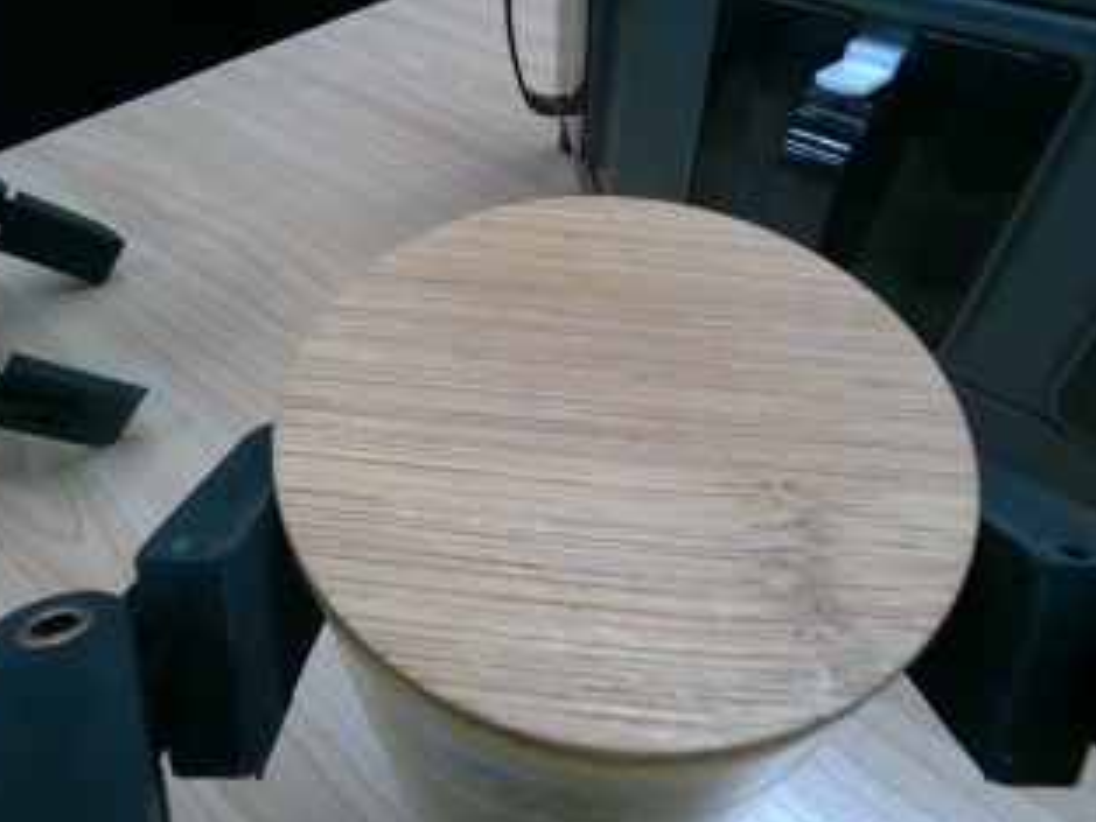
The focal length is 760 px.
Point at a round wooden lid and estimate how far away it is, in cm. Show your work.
Pixel: (628, 459)
Edges: (278, 479), (975, 479)
Apparent size = 975 - 278 = 697 px
Real size ≈ 5.5 cm
Distance = focal length * real size / apparent size = 760 * 5.5 / 697 = 6.0 cm
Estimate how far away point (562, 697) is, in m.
0.05
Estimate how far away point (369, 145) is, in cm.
38.2
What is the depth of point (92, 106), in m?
1.05
